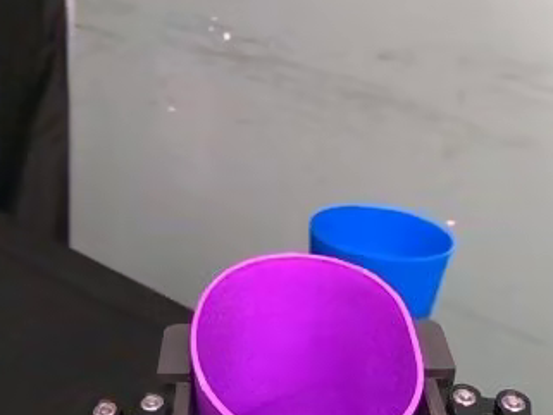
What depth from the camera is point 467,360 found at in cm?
74.1

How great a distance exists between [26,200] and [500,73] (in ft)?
2.364

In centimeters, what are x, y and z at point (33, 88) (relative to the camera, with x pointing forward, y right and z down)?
(97.3, -35.8, -17.5)

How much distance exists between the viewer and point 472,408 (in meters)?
0.145

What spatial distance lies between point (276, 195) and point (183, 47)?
0.233 meters

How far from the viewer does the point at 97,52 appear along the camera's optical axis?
977mm

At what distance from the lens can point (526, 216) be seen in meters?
0.662

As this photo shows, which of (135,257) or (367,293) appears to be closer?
(367,293)

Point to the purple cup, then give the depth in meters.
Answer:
(305, 383), 0.181 meters

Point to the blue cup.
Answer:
[383, 248]

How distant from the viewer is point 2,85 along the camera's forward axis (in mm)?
928

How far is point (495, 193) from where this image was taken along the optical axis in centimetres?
67.4

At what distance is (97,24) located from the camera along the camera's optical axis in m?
0.963

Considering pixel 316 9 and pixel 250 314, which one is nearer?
pixel 250 314

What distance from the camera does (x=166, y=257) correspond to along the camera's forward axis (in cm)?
98.8

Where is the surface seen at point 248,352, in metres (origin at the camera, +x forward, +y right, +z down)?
(0.176, -0.007, 0.036)

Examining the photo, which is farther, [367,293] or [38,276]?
[38,276]

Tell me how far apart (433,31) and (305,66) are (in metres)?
0.159

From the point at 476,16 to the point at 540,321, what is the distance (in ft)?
0.991
